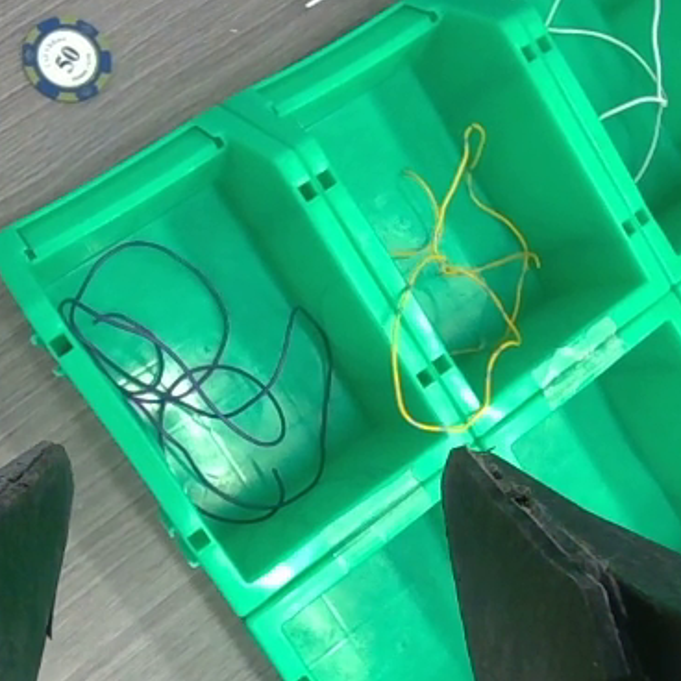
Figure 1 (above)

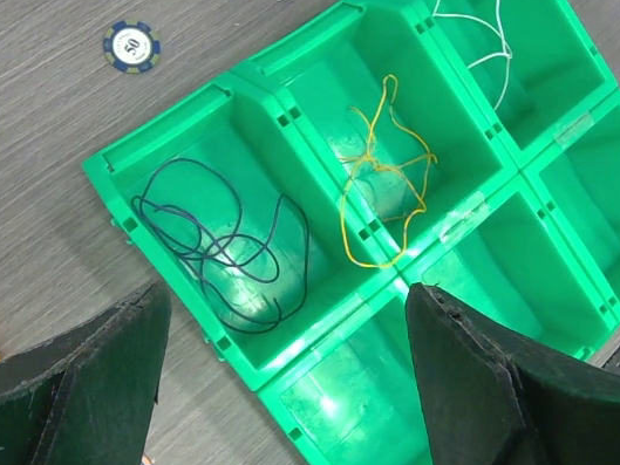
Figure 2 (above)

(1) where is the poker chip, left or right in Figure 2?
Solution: Left.
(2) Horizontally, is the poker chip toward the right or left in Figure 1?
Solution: Left.
